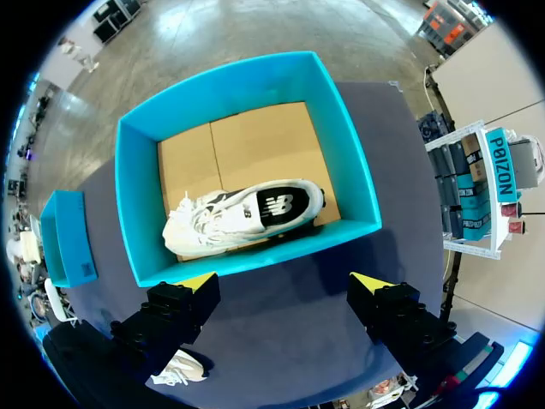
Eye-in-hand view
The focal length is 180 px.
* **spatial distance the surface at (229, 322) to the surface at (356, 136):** 0.44 metres
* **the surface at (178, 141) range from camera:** 0.35 metres
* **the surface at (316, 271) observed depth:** 0.34 metres
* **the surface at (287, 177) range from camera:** 0.35 metres
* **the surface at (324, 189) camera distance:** 0.34 metres
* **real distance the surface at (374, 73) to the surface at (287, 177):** 1.61 metres
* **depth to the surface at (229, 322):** 0.34 metres
